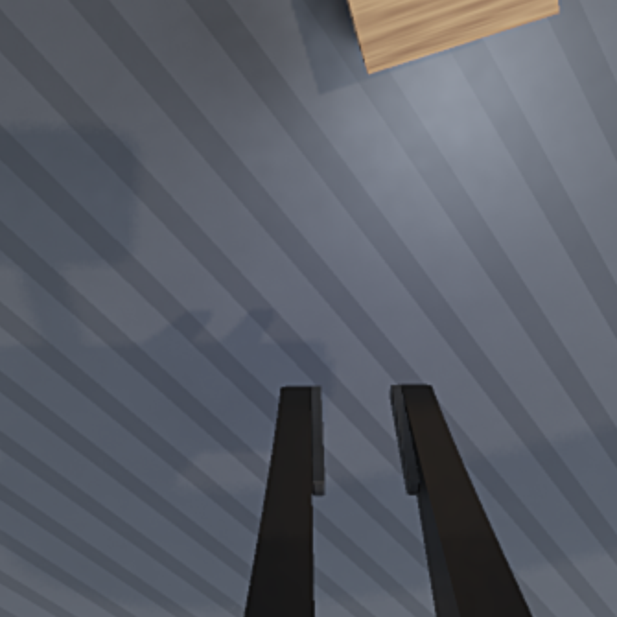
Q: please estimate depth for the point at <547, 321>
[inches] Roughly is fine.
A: The camera is 10 in from the point at <547, 321>.
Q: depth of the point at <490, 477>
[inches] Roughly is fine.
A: I'd say 13 in.
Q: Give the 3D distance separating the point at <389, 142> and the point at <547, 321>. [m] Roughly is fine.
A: Best guess: 0.10 m.
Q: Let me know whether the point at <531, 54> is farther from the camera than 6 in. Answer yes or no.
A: Yes
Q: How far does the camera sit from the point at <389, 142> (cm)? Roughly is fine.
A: Looks like 22 cm.
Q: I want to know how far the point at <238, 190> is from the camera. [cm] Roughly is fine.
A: 23 cm, roughly.
